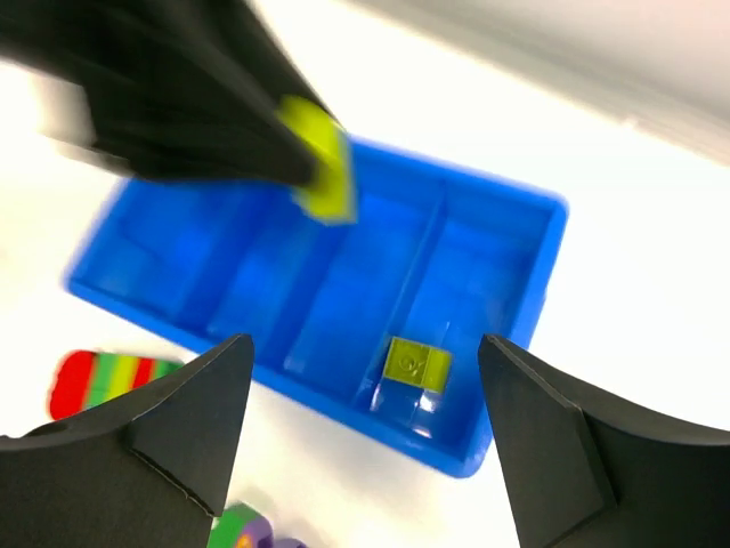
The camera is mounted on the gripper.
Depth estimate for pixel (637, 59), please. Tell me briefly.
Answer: It's 40.7 cm away.
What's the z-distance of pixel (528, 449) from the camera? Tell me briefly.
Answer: 10.5 cm.
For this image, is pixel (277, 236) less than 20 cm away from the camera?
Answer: No
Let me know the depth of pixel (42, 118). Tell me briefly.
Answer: 53.4 cm from the camera.
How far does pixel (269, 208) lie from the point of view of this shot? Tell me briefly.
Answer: Its depth is about 43.6 cm.
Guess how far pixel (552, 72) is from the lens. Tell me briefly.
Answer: Around 42.8 cm.
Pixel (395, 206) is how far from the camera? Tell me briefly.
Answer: Depth: 41.3 cm.
